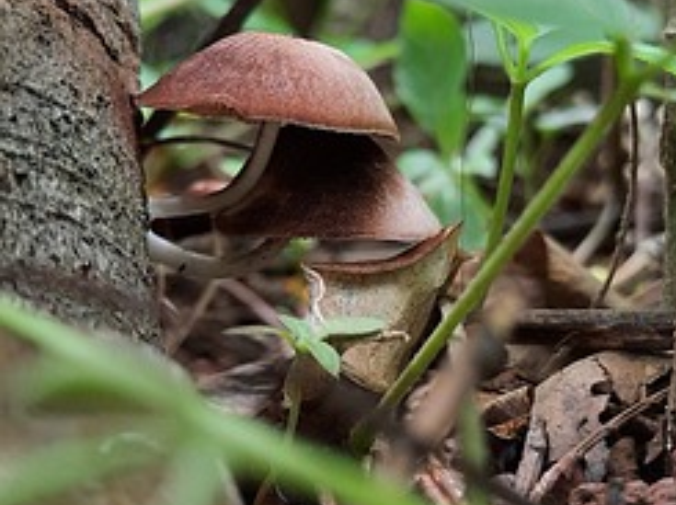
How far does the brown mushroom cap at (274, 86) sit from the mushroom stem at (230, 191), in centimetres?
They're about 5.4 cm apart.

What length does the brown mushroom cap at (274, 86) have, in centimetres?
Probably 5.9 cm.

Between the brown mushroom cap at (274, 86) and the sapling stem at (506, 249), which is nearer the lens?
The sapling stem sits closer.

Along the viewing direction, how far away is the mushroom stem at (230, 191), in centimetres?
Close to 62.4 cm.

